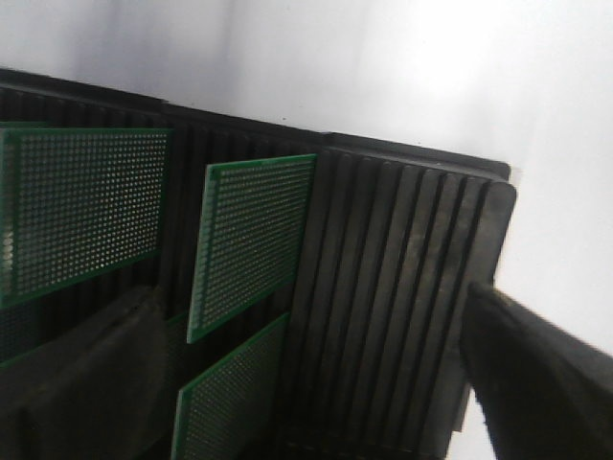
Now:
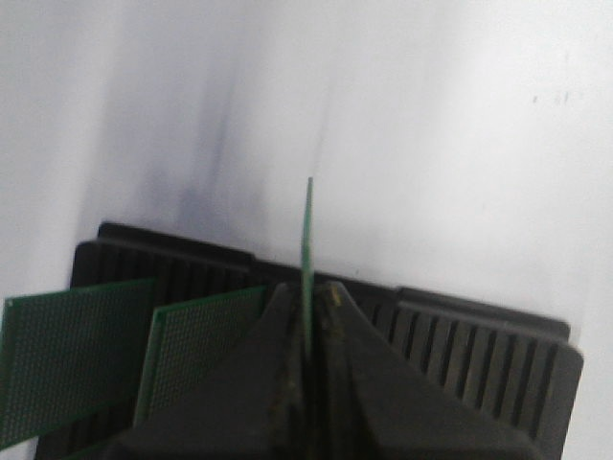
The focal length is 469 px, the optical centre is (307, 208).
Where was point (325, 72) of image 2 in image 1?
out of view
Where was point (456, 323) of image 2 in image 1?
[381, 163]
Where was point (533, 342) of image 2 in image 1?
[464, 179]
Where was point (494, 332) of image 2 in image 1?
[422, 171]
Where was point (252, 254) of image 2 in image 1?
[165, 100]
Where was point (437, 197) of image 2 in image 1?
[372, 30]
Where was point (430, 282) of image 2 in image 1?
[363, 127]
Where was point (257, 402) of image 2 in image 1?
on the gripper
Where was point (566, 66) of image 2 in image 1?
out of view
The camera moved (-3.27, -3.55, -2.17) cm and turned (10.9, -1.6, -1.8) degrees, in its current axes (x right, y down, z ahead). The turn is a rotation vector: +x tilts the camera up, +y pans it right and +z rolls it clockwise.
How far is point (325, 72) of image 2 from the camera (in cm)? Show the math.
Same point in image 1: out of view, so can't triangulate
Estimated depth ≈ 27.8 cm
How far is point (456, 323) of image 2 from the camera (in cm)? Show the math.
Same point in image 1: (381, 163)
Lens distortion: small
Without the rotation = (381, 163) rotated by (-10.9, 1.6, 1.8) degrees = (395, 255)
Disparity in y = 255 - 323 = -68 px
Pixels from centre = 255 - 208 = 47 px
Depth = (focal length * move down - pixels from centre * move ahead) / disparity = (469 * (-3.55) - 47 * (-2.17)) / (-68) = (-1664.95 - (-101.99)) / (-68) = -1562.96 / (-68) = 23.0 cm
